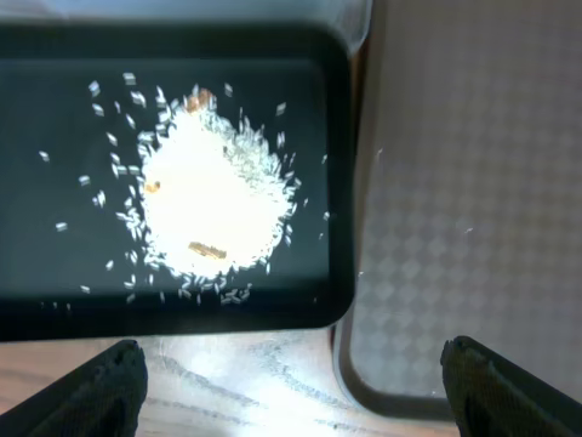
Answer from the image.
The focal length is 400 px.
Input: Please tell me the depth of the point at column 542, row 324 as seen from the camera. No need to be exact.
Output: Close to 29 centimetres.
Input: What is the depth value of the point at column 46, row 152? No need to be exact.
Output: It's about 26 centimetres away.
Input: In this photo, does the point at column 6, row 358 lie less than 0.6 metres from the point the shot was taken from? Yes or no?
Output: Yes.
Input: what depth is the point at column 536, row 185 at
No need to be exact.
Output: It's about 29 centimetres away.
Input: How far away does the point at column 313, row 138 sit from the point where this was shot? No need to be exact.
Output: Looks like 28 centimetres.
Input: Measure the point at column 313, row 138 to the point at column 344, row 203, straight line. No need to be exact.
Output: That's roughly 5 centimetres.
